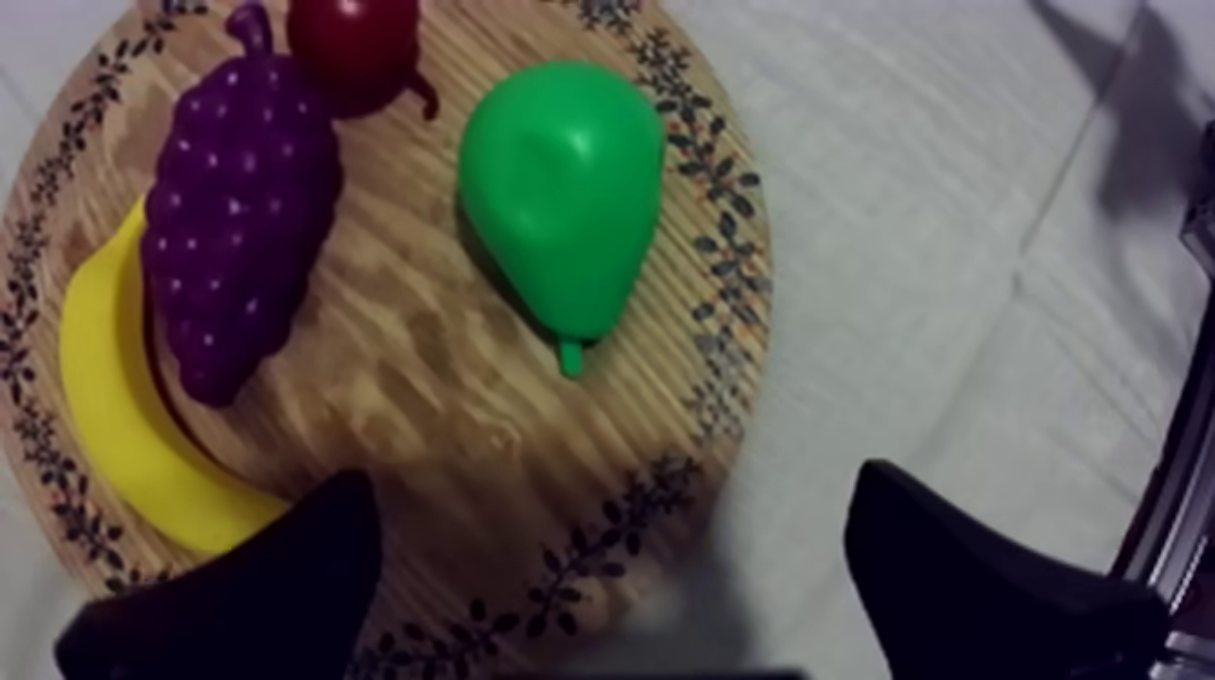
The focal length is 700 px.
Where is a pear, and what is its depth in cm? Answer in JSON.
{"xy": [561, 188], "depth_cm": 19.7}
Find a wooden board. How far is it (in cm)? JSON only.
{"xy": [452, 453], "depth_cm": 24.4}
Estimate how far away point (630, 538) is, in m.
0.233
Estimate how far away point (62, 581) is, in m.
0.223
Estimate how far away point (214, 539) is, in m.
0.200
